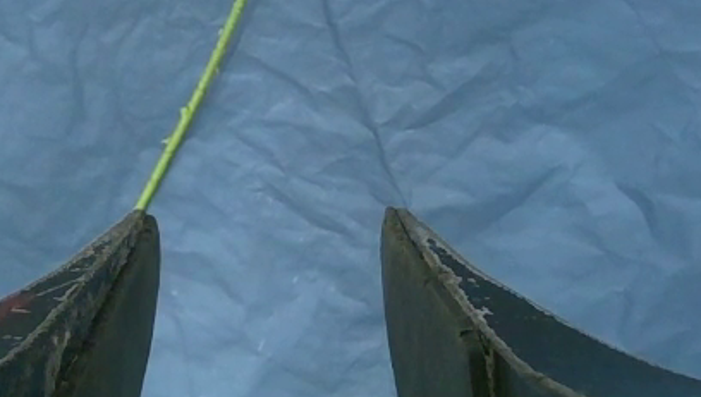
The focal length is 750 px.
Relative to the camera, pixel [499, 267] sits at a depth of 32.2 centimeters.
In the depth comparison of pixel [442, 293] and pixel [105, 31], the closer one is pixel [442, 293].
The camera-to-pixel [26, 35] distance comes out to 41.3 centimeters.
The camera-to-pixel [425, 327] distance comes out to 11.1 centimeters.
